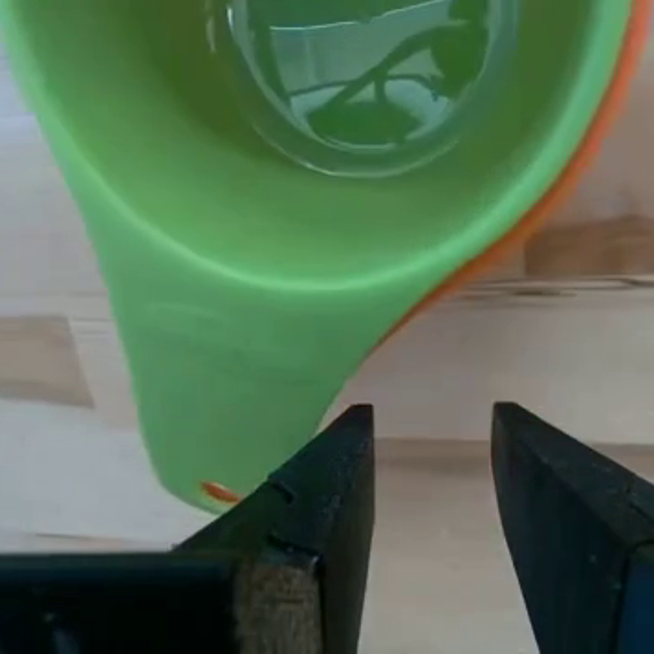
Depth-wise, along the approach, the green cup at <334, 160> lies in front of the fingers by three centimetres.
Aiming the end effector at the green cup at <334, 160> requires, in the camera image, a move up.
